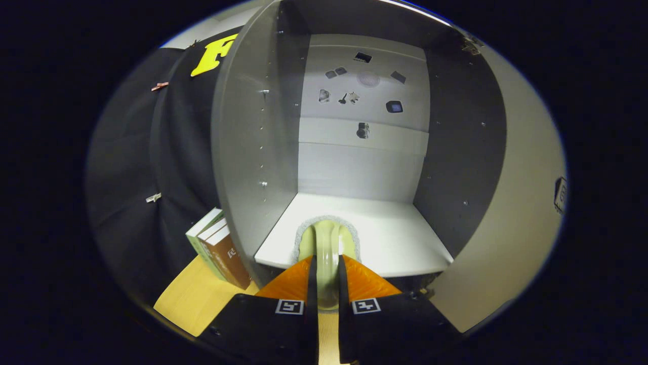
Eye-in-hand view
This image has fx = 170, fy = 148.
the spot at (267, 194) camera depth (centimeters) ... 25.0
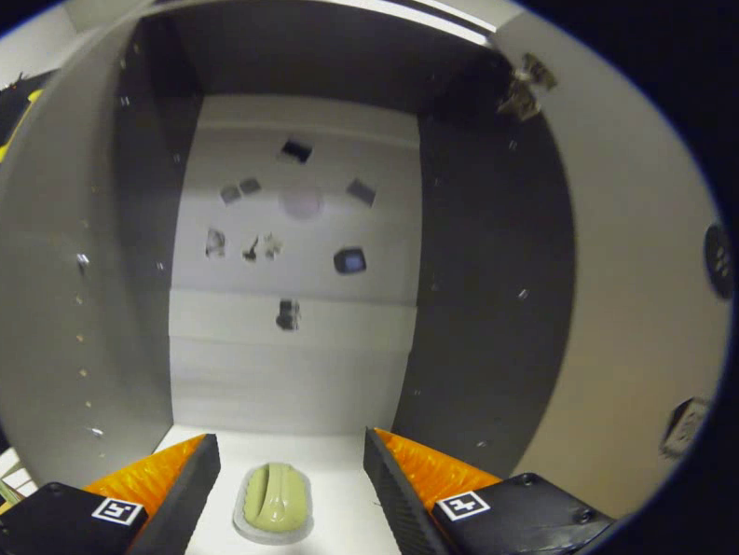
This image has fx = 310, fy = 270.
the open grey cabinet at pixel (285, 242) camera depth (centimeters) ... 37.8
